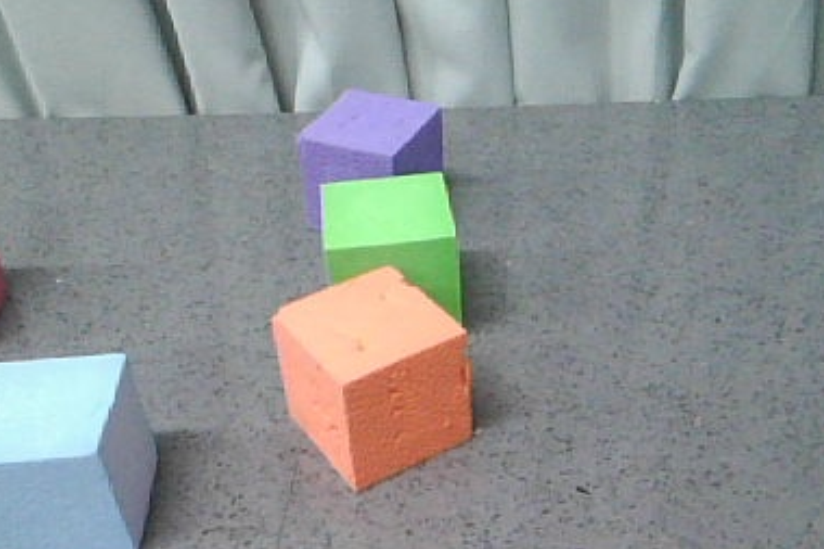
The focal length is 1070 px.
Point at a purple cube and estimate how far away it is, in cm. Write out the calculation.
Location: (367, 137)
Endpoints: (301, 173), (439, 109)
Apparent size = sqrt((439 - 301)^2 + (173 - 109)^2) = 152 px
Actual size: about 8.3 cm
Depth = focal length * actual size / apparent size = 1070 * 8.3 / 152 = 58.4 cm
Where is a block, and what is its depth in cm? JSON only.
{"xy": [50, 458], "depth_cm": 39.4}
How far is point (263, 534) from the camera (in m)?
0.438
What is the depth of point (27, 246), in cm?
61.8
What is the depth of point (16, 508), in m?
0.410
